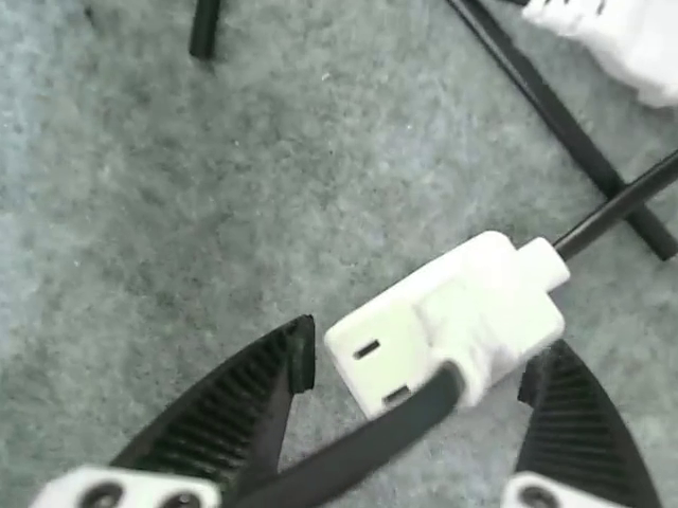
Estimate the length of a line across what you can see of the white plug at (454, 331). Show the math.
True span ~ 5.7 cm
Opposite edges: (353, 396), (563, 262)
Apparent span = sqrt((563 - 353)**2 + (396 - 262)**2) = 249 px
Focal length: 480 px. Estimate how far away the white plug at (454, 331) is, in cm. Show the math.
Distance = focal length * true span / apparent span = 480 * 5.7 / 249 = 11.0 cm
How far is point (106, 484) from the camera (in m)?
0.071
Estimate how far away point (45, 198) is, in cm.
12.6
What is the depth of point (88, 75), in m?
0.118
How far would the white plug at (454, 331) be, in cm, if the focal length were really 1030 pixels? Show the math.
Distance = focal length * true span / apparent span = 1030 * 5.7 / 249 = 23.6 cm
